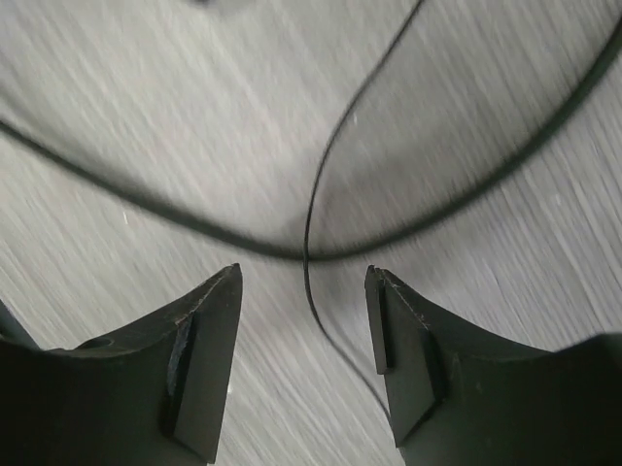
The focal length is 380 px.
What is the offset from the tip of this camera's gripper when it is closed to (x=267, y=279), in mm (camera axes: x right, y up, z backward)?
(-20, -6, -46)

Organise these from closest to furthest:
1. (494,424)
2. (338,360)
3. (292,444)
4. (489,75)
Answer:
(494,424) < (489,75) < (338,360) < (292,444)

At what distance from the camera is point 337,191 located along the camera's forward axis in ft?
0.576

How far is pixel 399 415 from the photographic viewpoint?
10.5 cm

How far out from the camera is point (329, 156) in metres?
0.171

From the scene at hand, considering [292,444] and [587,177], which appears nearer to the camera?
[587,177]

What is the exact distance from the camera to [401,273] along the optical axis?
18.2 cm

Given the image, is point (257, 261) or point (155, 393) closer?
point (155, 393)

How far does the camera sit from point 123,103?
0.180 metres

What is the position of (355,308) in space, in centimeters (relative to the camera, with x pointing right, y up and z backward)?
(2.2, -3.8, -19.2)

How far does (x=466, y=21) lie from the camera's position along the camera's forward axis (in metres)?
0.147

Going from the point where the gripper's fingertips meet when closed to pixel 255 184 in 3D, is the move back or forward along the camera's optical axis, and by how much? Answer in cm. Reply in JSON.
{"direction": "forward", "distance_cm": 3.2}

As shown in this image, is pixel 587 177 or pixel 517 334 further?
pixel 517 334

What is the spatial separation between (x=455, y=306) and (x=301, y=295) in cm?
7.5

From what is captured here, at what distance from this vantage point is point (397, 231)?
176 millimetres

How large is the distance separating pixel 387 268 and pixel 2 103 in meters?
0.209

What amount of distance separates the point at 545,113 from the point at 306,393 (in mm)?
180

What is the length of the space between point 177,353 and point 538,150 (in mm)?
155

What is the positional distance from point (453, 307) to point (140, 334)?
0.147 m

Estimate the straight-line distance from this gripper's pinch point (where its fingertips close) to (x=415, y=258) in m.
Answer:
0.059

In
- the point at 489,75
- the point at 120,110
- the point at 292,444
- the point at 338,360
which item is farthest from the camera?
the point at 292,444

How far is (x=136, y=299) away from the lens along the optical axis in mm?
212

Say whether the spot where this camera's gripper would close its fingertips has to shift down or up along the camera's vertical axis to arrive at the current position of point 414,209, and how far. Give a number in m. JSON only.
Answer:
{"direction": "up", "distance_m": 0.029}

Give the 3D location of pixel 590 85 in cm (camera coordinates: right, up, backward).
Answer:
(10.8, 5.7, -14.6)

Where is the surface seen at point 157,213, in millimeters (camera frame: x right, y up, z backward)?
(-79, 10, -194)

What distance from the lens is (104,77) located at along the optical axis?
0.177m

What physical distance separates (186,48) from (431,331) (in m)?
0.157
